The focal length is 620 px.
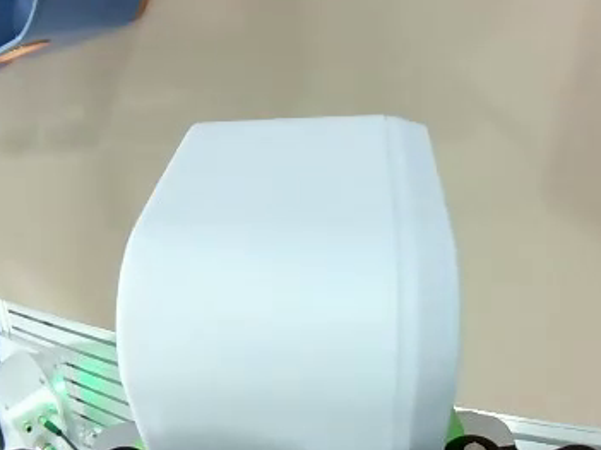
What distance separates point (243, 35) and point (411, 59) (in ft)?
0.377

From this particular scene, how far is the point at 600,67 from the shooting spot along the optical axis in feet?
0.819

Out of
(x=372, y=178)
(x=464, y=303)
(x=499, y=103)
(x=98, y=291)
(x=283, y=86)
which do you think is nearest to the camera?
(x=372, y=178)

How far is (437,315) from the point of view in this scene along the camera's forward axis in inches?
3.01

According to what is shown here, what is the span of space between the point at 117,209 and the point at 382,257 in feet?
1.415

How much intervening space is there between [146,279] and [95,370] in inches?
33.30

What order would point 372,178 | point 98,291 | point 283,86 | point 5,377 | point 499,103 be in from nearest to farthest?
point 372,178 → point 499,103 → point 283,86 → point 98,291 → point 5,377

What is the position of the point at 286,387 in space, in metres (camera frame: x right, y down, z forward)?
(-0.002, 0.021, 0.077)

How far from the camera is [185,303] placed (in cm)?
7.8

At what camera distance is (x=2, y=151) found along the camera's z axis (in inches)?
22.90

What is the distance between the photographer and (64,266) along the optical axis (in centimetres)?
54.8

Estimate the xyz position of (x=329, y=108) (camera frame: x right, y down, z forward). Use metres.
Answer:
(0.016, -0.065, 0.342)

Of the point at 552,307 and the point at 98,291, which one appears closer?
the point at 552,307

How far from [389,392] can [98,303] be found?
1.603 feet

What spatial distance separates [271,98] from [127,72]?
13.9 centimetres

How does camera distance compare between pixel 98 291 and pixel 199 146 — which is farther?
pixel 98 291

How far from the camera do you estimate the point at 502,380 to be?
0.311m

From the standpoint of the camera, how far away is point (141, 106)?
0.435 m

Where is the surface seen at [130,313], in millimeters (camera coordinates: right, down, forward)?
(-23, 12, 80)

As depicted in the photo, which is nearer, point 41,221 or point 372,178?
point 372,178

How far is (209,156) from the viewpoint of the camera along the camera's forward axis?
0.099 metres

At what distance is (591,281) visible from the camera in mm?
273

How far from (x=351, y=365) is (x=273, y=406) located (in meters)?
0.012
